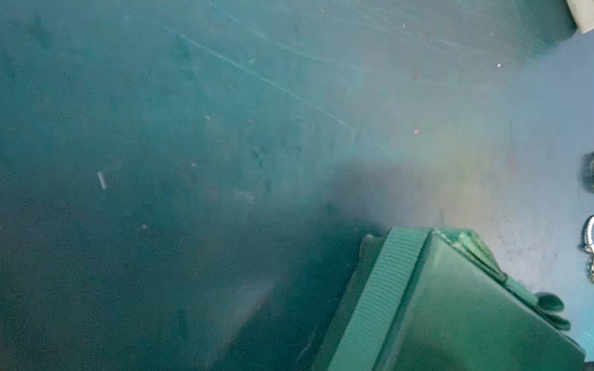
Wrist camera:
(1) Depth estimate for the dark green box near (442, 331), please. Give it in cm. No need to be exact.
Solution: ~8 cm
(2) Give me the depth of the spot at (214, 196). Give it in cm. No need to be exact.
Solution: ~10 cm
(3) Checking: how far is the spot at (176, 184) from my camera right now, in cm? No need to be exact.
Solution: ~10 cm
